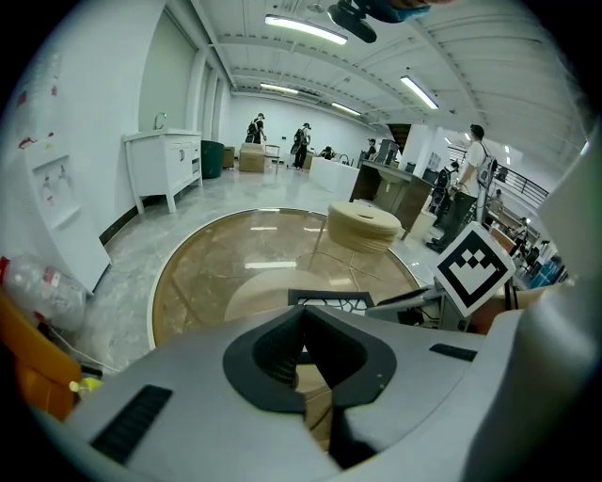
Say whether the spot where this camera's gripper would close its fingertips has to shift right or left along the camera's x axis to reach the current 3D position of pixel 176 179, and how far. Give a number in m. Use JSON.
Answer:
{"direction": "left", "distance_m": 1.337}

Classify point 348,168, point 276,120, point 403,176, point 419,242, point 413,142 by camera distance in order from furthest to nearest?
point 276,120
point 413,142
point 348,168
point 419,242
point 403,176

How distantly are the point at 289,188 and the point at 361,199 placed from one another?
4.177 ft

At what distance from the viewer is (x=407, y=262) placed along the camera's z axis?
127.9 centimetres

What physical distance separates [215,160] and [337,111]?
523.7 centimetres

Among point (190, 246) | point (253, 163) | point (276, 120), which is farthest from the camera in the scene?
point (276, 120)

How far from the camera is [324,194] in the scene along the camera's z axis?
8.726 ft

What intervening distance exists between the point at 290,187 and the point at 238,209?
1356mm

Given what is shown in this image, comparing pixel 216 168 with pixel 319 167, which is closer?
pixel 216 168

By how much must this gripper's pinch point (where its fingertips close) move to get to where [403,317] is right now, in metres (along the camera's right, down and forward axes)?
(0.146, 0.069, 0.062)

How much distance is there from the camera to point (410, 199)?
1.247 metres

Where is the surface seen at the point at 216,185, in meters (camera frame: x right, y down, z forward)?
(-1.368, -0.824, 1.999)

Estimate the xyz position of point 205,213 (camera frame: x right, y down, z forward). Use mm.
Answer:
(-986, -246, 1272)

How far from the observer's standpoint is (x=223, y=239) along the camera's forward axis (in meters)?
0.397

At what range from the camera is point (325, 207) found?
80.71 inches

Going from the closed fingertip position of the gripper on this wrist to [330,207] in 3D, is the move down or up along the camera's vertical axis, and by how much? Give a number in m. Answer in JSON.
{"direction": "up", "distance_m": 0.137}

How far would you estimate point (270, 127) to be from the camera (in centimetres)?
461.9

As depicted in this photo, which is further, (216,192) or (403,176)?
(216,192)

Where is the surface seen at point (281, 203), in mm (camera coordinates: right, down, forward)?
(-272, -442, 1821)

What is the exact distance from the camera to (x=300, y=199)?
2.128 m

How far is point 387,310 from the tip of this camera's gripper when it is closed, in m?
0.149

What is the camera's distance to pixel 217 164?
7.322ft

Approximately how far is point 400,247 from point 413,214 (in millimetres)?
419

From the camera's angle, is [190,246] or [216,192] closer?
[190,246]

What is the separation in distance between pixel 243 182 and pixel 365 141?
615.3cm

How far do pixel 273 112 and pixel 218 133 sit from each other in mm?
2363

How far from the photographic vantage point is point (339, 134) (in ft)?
17.014
